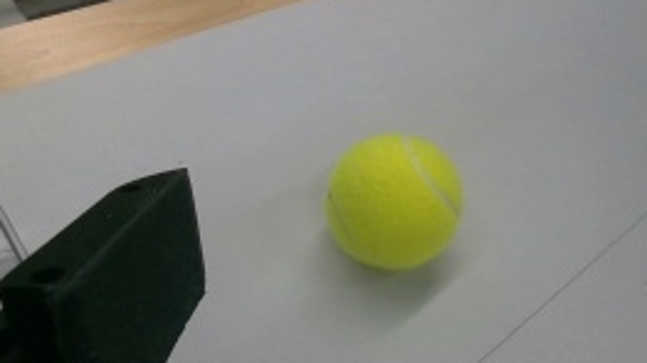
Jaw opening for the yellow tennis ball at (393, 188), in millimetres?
62mm
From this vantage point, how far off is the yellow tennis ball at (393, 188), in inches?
9.3in
